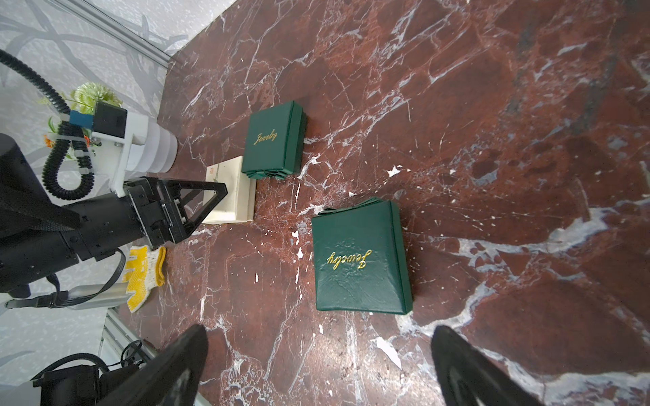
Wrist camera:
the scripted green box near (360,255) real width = 85 mm
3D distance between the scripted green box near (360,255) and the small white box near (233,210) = 199 mm
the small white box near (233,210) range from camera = 322 mm
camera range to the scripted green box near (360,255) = 200 mm
